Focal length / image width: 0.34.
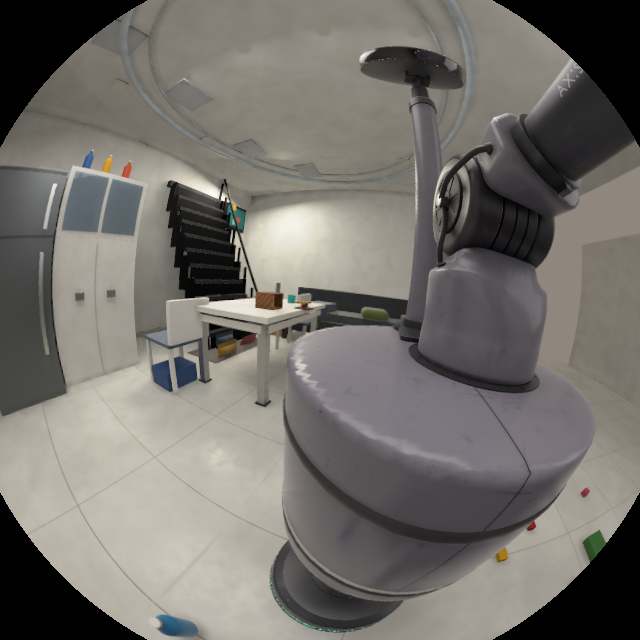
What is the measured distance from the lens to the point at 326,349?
204 millimetres

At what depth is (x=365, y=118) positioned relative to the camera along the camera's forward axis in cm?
177.9

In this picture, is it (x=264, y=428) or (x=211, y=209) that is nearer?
(x=264, y=428)

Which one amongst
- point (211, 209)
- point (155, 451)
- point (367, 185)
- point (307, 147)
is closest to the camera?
point (155, 451)

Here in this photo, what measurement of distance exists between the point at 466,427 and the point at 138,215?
106.47 inches

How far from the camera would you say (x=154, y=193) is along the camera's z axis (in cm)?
236.9

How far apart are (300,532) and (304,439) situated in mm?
132

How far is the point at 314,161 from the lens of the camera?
3023 millimetres

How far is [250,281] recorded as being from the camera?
16.600 ft

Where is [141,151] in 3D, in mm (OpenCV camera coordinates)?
(-2722, -2569, 1810)

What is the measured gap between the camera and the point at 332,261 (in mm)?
4392

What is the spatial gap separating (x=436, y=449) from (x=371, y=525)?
6.4 centimetres

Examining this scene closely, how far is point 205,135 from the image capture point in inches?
80.59

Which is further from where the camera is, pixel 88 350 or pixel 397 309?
pixel 397 309

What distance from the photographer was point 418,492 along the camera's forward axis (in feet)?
0.220

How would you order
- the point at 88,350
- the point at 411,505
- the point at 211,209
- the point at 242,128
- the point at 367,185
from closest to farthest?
the point at 411,505 → the point at 88,350 → the point at 242,128 → the point at 211,209 → the point at 367,185

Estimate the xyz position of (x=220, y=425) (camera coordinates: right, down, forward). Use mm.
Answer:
(-691, 732, 1292)

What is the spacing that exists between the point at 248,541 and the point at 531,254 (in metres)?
1.157

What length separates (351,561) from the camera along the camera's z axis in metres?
0.092

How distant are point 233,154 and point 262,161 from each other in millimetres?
532

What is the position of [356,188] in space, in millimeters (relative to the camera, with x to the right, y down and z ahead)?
(763, -2750, 3974)

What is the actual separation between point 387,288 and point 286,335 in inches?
83.95

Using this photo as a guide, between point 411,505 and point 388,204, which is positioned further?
point 388,204
